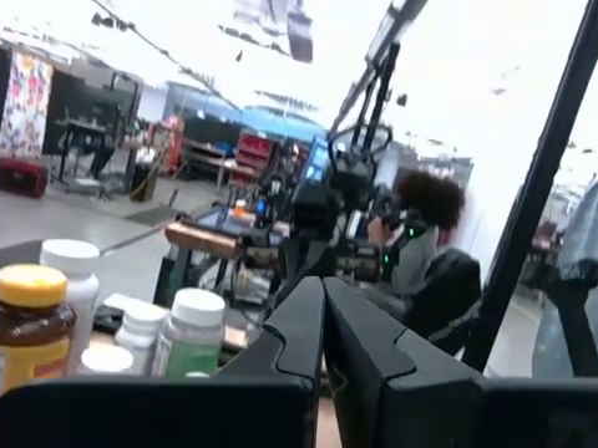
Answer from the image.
Query: Tell me the distance between the camera and the point at (x=96, y=102).
A) 9.54 m
B) 5.42 m
Result: B
Query: Along the viewing direction, how far away is the point at (x=511, y=117)?
A) 4.61 m
B) 10.27 m
C) 3.08 m
D) 6.88 m
Result: A
Query: Looking at this photo, what's the depth of the point at (x=436, y=86)?
A) 4.69 m
B) 13.86 m
C) 8.06 m
D) 2.73 m
Result: A
Query: Between the point at (x=143, y=176) and the point at (x=430, y=97), what's closest to the camera?
A) the point at (x=430, y=97)
B) the point at (x=143, y=176)
Result: A
Query: Camera-to-point at (x=270, y=76) range?
A) 2.87 m
B) 9.35 m
C) 5.18 m
D) 16.89 m
Result: C
